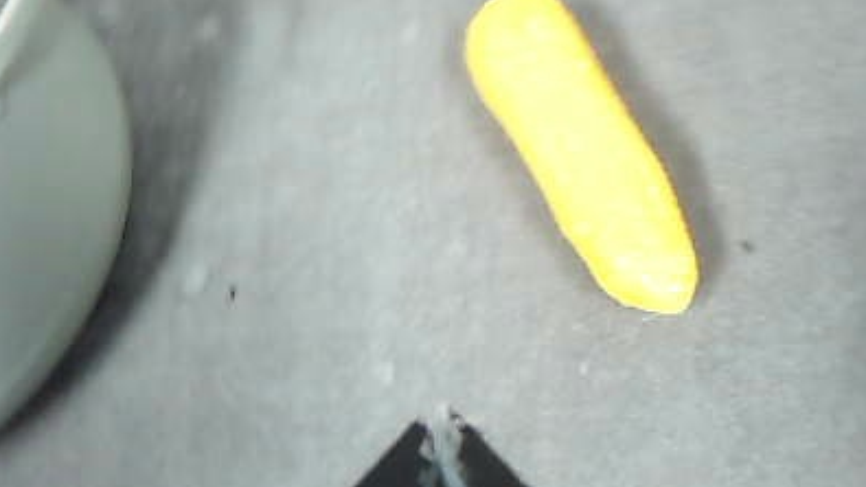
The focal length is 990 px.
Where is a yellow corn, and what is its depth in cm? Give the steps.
Position in the image: (542, 80)
Endpoints: (493, 1), (679, 312)
Size in pixels = sqrt((679 - 493)^2 + (312 - 1)^2) = 362 px
Real size: about 13.0 cm
Distance = focal length * real size / size in pixels = 990 * 13.0 / 362 = 35.6 cm
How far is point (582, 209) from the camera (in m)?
0.32
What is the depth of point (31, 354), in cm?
36.3
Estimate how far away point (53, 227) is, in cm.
35.4
